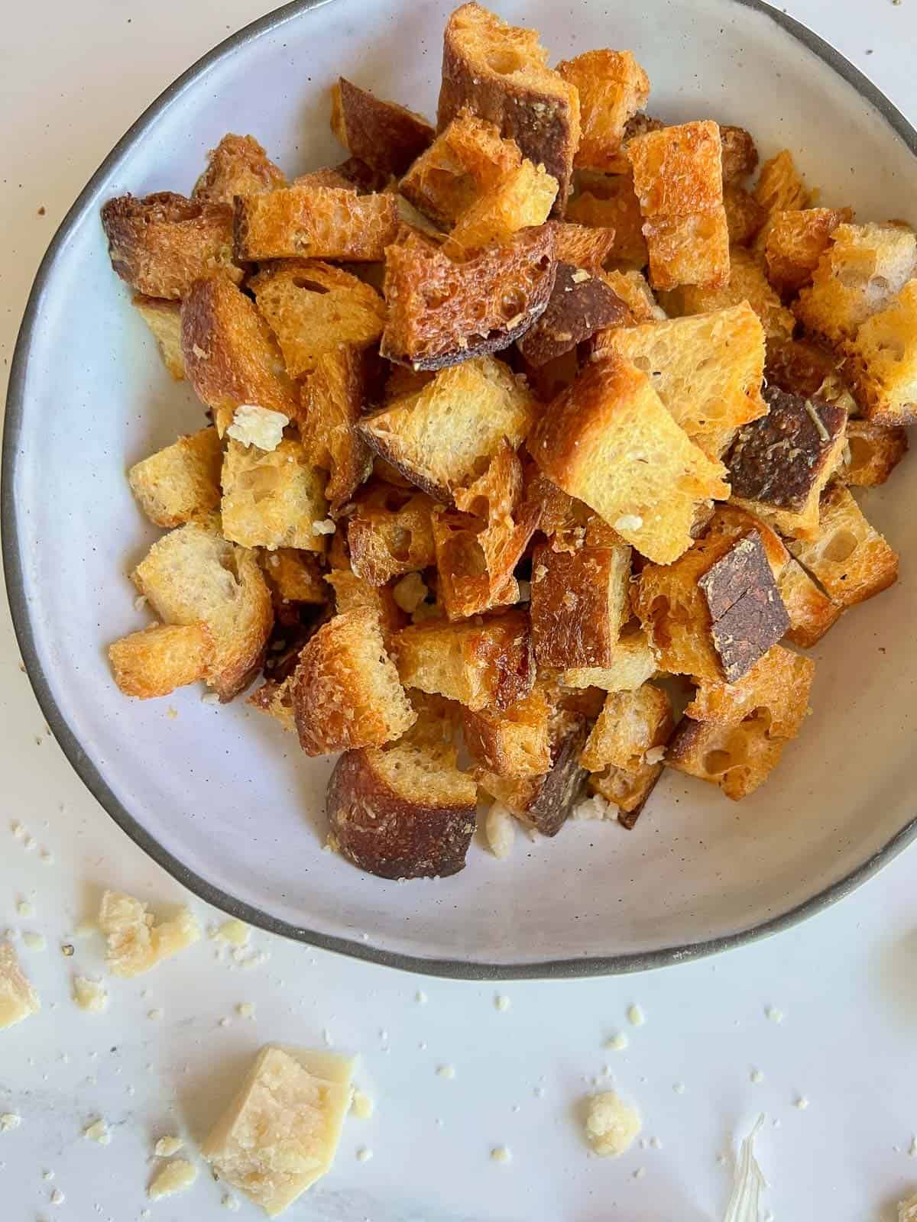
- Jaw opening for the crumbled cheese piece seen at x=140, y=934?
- 1.5 cm.
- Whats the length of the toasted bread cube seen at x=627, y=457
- 3.4 cm.
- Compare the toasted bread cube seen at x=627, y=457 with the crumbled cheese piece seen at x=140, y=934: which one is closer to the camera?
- The toasted bread cube.
